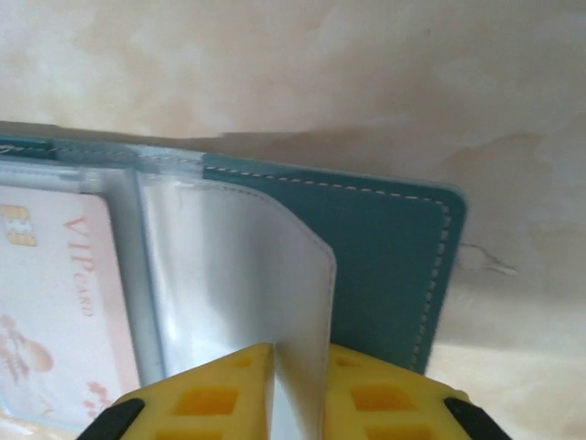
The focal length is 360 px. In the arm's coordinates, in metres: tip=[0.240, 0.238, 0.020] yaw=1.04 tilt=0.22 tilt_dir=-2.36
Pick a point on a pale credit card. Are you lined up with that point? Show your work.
Pale credit card: pixel (68, 361)
Where the gripper would land: (295, 360)
Offset right in the image ≈ -0.072 m
Offset up in the image ≈ -0.013 m
Image right, in the arm's axes = (cos(yaw), sin(yaw)) = (cos(1.04), sin(1.04)) = (0.506, 0.862)
Image up, in the arm's axes = (-sin(yaw), cos(yaw)) = (-0.862, 0.506)
Move = offset right × image right + offset up × image up = -0.072 × (0.506, 0.862) + (-0.013) × (-0.862, 0.506) = (-0.025, -0.069) m
Goal = tip + move = (0.240, 0.238) + (-0.025, -0.069) = (0.215, 0.169) m
Length of the move = √((-0.025)² + (-0.069)²) = 0.073 m
Lined up (within 0.02 m)? 0.073 ≥ 0.02, so no
